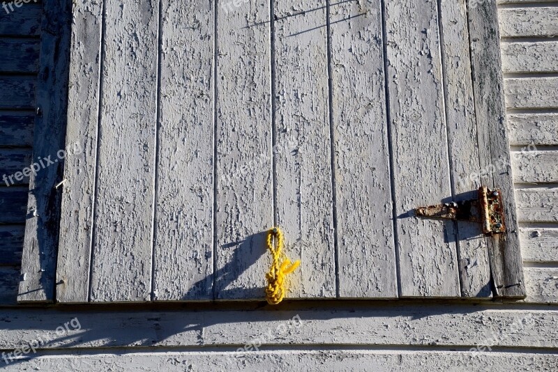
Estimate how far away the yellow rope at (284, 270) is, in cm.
229.3
